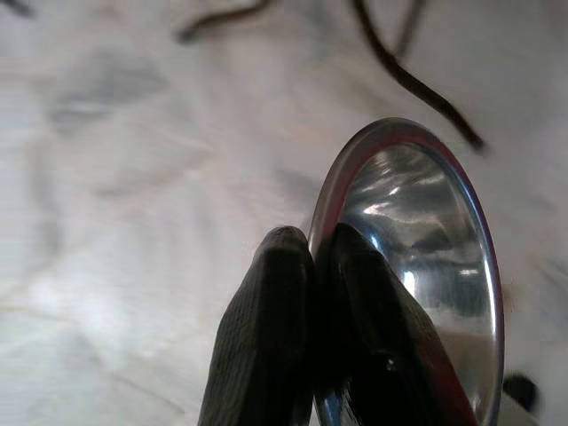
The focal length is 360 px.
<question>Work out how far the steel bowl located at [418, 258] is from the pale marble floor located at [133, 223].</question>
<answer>69.6 centimeters.</answer>
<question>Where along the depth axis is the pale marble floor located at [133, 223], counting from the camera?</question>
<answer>75.0 centimeters.</answer>
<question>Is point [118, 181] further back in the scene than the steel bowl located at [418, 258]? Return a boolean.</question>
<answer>True</answer>
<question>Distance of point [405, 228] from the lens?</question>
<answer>16.2 centimeters.</answer>
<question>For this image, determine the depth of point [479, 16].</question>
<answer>78.1 centimeters.</answer>
